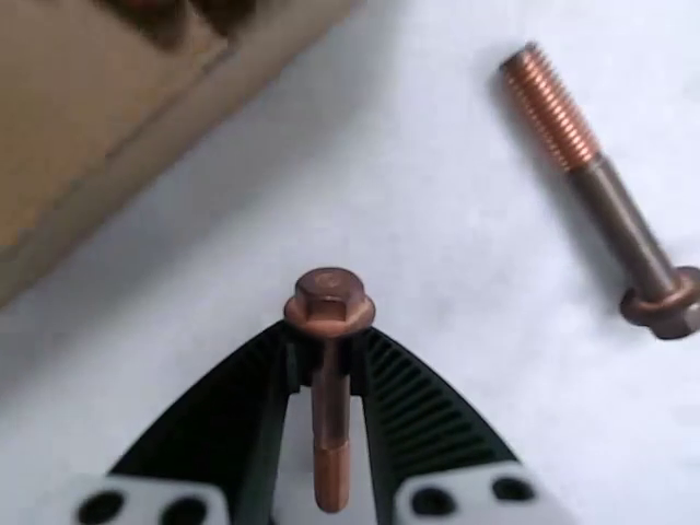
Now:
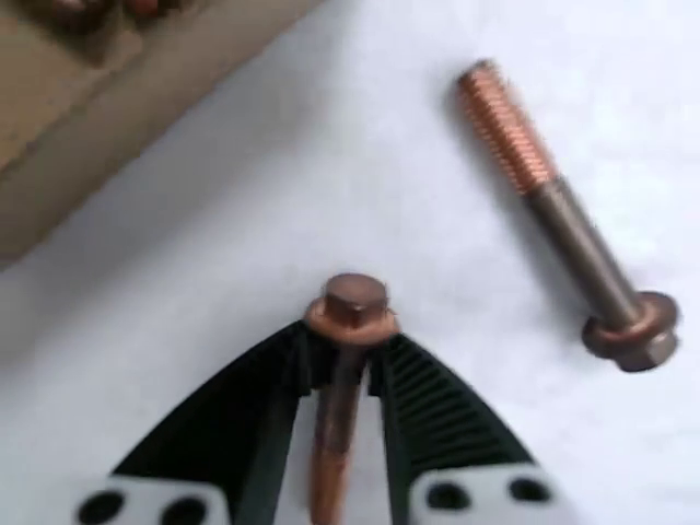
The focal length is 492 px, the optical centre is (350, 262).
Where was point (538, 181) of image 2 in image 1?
[582, 158]
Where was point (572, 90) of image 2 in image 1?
[610, 75]
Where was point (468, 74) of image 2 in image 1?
[514, 59]
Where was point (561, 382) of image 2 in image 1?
[600, 354]
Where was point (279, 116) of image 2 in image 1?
[337, 104]
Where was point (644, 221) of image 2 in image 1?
[678, 198]
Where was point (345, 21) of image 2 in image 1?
[399, 15]
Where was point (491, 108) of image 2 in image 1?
[536, 89]
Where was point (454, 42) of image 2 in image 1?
[500, 32]
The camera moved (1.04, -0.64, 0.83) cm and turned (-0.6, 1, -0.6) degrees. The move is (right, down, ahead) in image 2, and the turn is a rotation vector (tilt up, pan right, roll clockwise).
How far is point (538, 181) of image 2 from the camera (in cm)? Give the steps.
Same point in image 1: (582, 158)
Lens distortion: small
Without the rotation = (582, 158) rotated by (0.6, -1, 0.6) degrees = (573, 156)
Shift in x = 573 - 538 = 35 px
Pixels from centre = 573 - 350 = 223 px
Depth = (focal length * move right - pixels from centre * move ahead) / shift = (492 * 1.04 - 223 * 0.83) / 35 = (511.68 - 185.09) / 35 = 326.59 / 35 = 9.3 cm
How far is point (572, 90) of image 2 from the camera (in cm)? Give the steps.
Same point in image 1: (610, 75)
Lens distortion: small
Without the rotation = (610, 75) rotated by (0.6, -1, 0.6) degrees = (602, 73)
Shift in x = 602 - 572 = 30 px
Pixels from centre = 602 - 350 = 252 px
Depth = (focal length * move right - pixels from centre * move ahead) / shift = (492 * 1.04 - 252 * 0.83) / 30 = (511.68 - 209.16) / 30 = 302.52 / 30 = 10.1 cm
